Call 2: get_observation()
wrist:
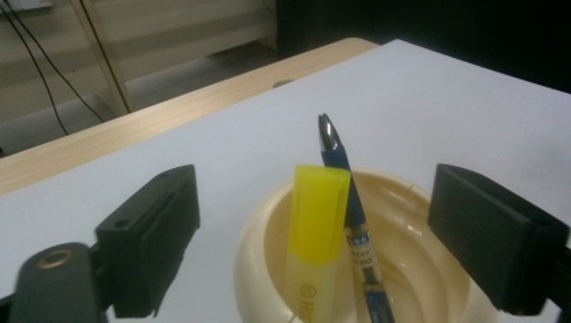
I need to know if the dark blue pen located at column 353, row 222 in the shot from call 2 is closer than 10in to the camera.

yes

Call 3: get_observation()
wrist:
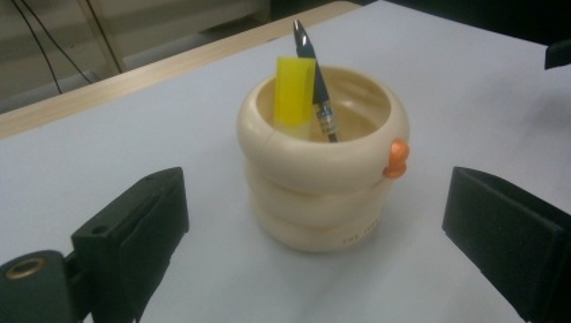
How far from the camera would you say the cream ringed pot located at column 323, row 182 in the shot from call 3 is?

approximately 5.8in

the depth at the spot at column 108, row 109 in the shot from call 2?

approximately 57.5in

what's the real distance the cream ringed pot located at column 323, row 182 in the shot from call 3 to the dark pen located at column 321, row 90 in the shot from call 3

approximately 2.7in

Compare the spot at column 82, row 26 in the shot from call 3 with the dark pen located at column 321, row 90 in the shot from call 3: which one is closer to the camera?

the dark pen located at column 321, row 90 in the shot from call 3

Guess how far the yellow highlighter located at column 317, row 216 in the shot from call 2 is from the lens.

approximately 4.9in

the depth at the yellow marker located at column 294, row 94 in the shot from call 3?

approximately 7.0in

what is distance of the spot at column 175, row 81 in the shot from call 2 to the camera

approximately 71.6in

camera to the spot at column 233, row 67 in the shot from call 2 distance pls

approximately 77.3in

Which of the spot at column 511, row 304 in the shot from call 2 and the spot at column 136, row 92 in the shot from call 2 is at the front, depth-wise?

the spot at column 511, row 304 in the shot from call 2

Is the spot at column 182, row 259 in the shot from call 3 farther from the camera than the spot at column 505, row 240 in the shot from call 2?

yes

